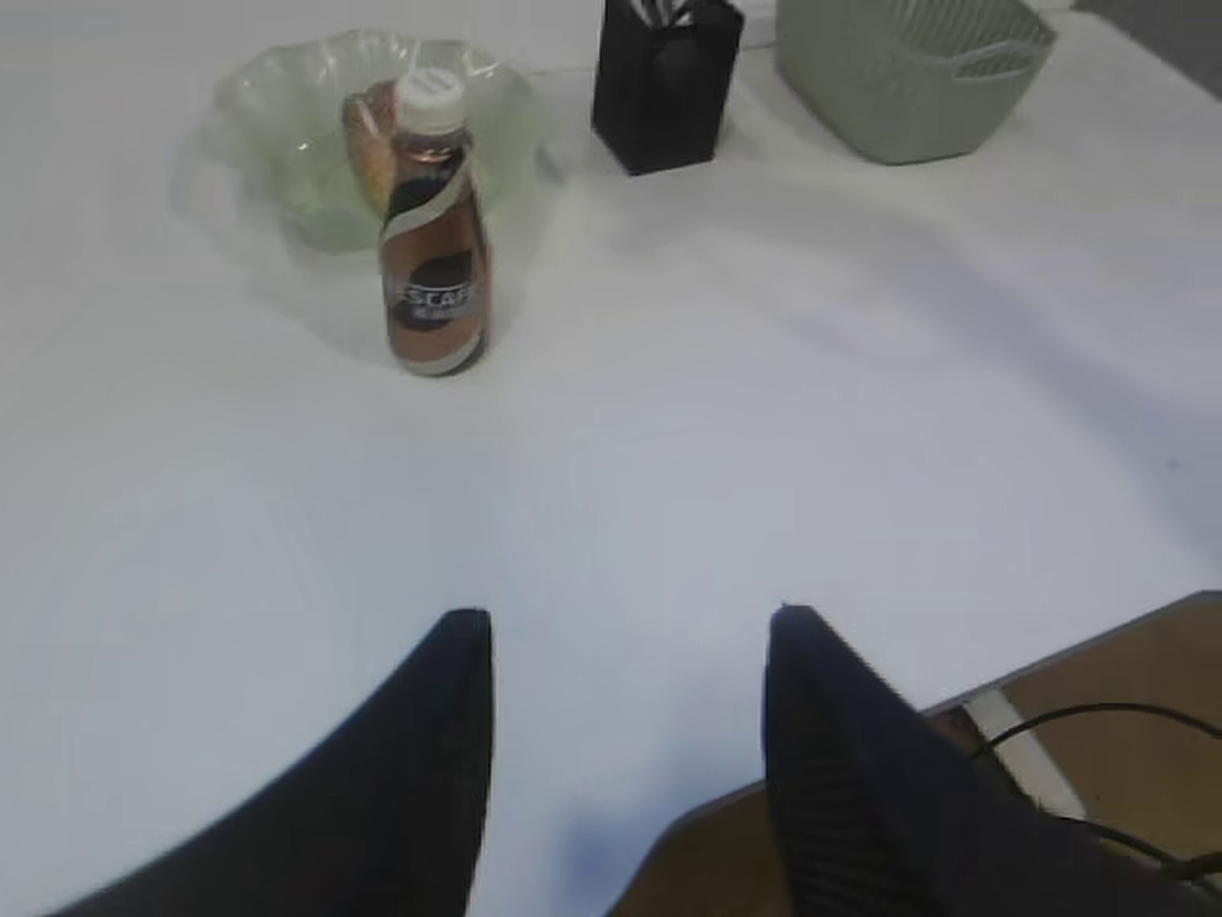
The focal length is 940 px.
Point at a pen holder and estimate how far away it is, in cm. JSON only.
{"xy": [663, 65], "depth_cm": 62.6}
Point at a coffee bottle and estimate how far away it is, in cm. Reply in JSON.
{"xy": [434, 243], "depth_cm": 46.3}
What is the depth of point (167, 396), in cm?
50.0
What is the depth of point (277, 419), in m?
0.498
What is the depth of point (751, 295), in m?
0.602
